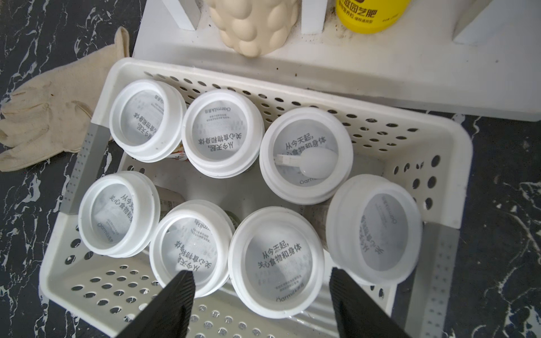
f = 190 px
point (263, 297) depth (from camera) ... 131 mm.
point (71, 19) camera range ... 317 mm.
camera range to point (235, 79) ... 156 mm.
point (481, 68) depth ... 186 mm.
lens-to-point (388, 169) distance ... 193 mm.
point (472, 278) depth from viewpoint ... 180 mm.
